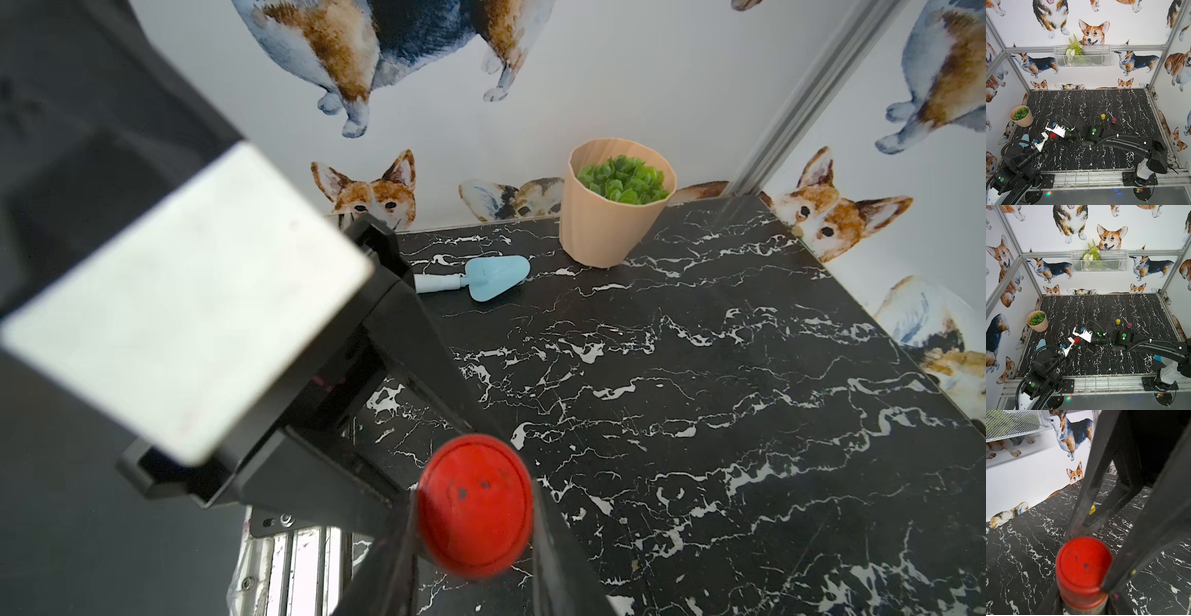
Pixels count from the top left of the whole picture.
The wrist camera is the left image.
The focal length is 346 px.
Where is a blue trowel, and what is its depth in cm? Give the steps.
Location: (491, 276)
Opposite edges: (470, 258), (474, 300)
Size in the image = sqrt((474 - 470)**2 + (300 - 258)**2) = 42 px
Actual size ~ 5.9 cm
Distance from the camera = focal length * actual size / size in the image = 346 * 5.9 / 42 = 48.6 cm
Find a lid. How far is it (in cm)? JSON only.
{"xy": [476, 507], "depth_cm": 8.7}
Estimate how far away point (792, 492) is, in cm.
34.7
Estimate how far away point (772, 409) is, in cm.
39.3
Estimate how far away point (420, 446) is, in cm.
36.4
